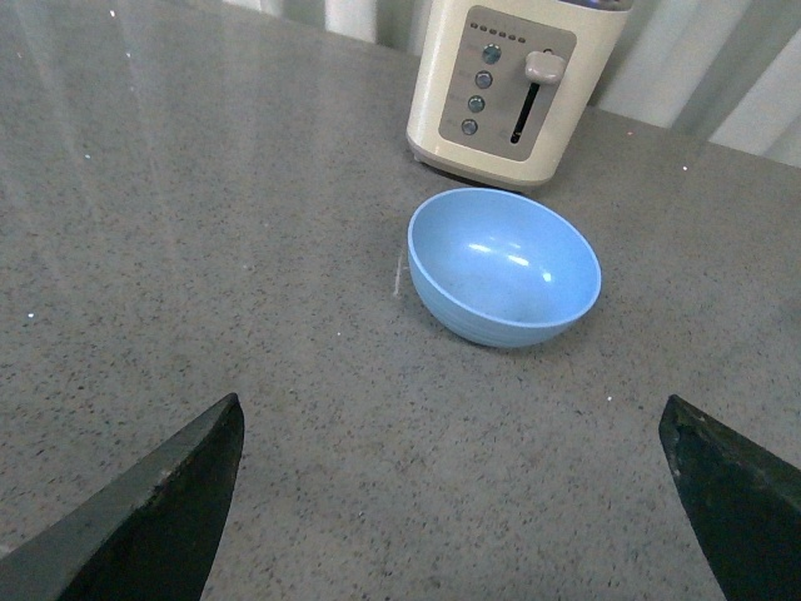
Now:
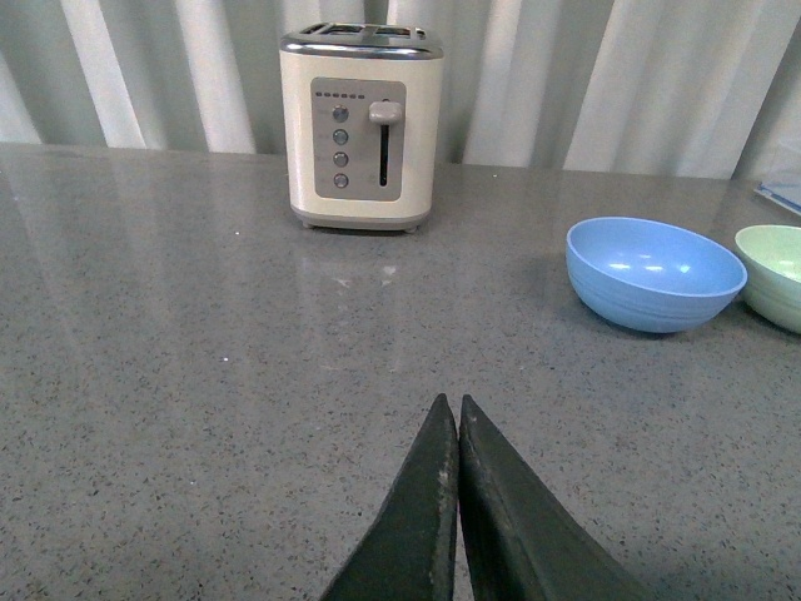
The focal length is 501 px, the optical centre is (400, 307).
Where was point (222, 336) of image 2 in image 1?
[316, 283]
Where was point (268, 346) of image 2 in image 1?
[360, 307]
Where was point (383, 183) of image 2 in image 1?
[514, 140]
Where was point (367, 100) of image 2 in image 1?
[527, 46]
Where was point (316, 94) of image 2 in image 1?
[470, 25]
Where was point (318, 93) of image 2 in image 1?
[473, 24]
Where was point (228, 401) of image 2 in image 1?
[315, 365]
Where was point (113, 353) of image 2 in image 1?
[211, 279]
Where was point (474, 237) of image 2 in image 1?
[593, 215]
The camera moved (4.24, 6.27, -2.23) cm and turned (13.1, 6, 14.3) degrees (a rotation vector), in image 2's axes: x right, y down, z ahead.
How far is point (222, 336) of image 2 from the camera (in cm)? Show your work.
In image 1: (316, 283)
Lens distortion: small
Without the rotation = (316, 283) rotated by (-13.1, -6, -14.3) degrees = (270, 428)
Disparity in y = 428 - 336 = 92 px
Pixels from centre = 428 - 307 = 121 px
Depth = (focal length × move down - pixels from centre × move ahead) / disparity = (501 × 6.27 - 121 × (-2.23)) / 92 = (3141.27 - (-269.83)) / 92 = 3411.1 / 92 = 37.1 cm
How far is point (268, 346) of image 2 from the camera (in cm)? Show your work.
In image 1: (360, 307)
Lens distortion: small
Without the rotation = (360, 307) rotated by (-13.1, -6, -14.3) degrees = (321, 441)
Disparity in y = 441 - 346 = 95 px
Pixels from centre = 441 - 307 = 134 px
Depth = (focal length × move down - pixels from centre × move ahead) / disparity = (501 × 6.27 - 134 × (-2.23)) / 95 = (3141.27 - (-298.82)) / 95 = 3440.09 / 95 = 36.2 cm
